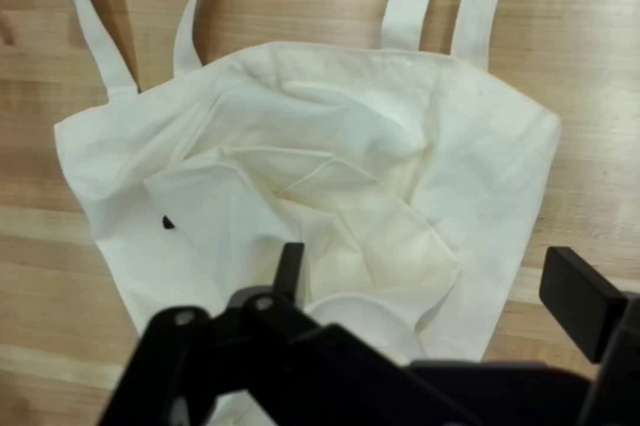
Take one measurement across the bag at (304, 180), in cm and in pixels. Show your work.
Real span ≈ 34.4 cm
Opposite edges: (67, 180), (545, 180)
Apparent span = 545 - 67 = 478 px
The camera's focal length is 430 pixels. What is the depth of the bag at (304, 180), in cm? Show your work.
Depth = focal length · real span / apparent span = 430 · 34.4 / 478 = 30.9 cm
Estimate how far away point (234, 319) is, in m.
0.113
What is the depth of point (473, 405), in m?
0.082
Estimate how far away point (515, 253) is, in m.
0.304
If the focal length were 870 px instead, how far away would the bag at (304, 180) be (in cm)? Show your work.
Depth = focal length · real span / apparent span = 870 · 34.4 / 478 = 62.6 cm
